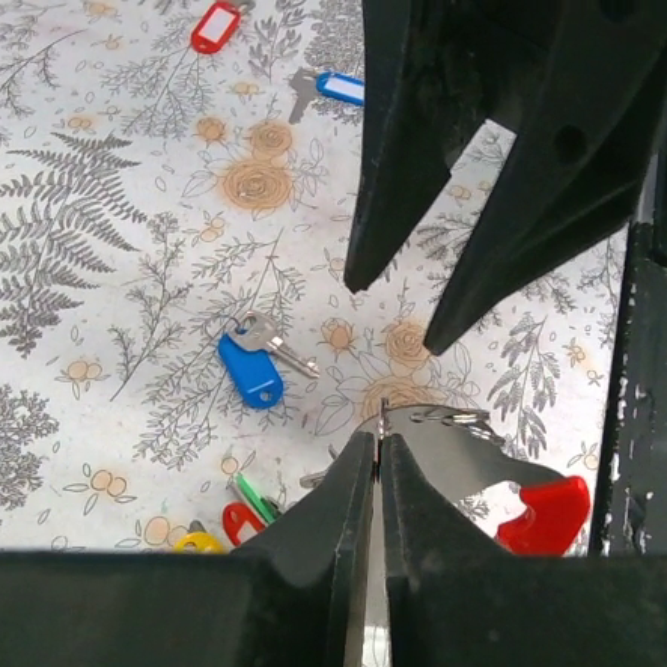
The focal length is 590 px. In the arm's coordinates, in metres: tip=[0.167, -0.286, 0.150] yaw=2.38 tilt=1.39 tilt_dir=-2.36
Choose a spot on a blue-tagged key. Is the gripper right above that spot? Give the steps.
Blue-tagged key: pixel (341, 86)
Spot straight below the gripper: (344, 555)
Offset right in the picture ≈ -0.014 m
Offset up in the picture ≈ 0.312 m
Picture right, in the arm's axes = (cos(yaw), sin(yaw)) = (cos(2.38), sin(2.38)) = (-0.724, 0.690)
Picture up, in the arm's axes = (-sin(yaw), cos(yaw)) = (-0.690, -0.724)
Move = offset right × picture right + offset up × picture up = -0.014 × (-0.724, 0.690) + 0.312 × (-0.690, -0.724) = (-0.205, -0.236) m
New position = tip + move = (0.167, -0.286) + (-0.205, -0.236) = (-0.038, -0.522) m
Distance to move = √((-0.205)² + (-0.236)²) = 0.313 m
Lined up (within 0.02 m)? 0.313 ≥ 0.02, so no
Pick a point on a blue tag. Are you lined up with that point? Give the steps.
Blue tag: pixel (256, 377)
Spot straight below the gripper: (344, 555)
Offset right in the picture ≈ -0.047 m
Offset up in the picture ≈ 0.086 m
Picture right, in the arm's axes = (cos(yaw), sin(yaw)) = (cos(2.38), sin(2.38)) = (-0.724, 0.690)
Picture up, in the arm's axes = (-sin(yaw), cos(yaw)) = (-0.690, -0.724)
Move = offset right × picture right + offset up × picture up = -0.047 × (-0.724, 0.690) + 0.086 × (-0.690, -0.724) = (-0.025, -0.095) m
New position = tip + move = (0.167, -0.286) + (-0.025, -0.095) = (0.142, -0.381) m
Distance to move = √((-0.025)² + (-0.095)²) = 0.098 m
Lined up (within 0.02 m)? 0.098 ≥ 0.02, so no
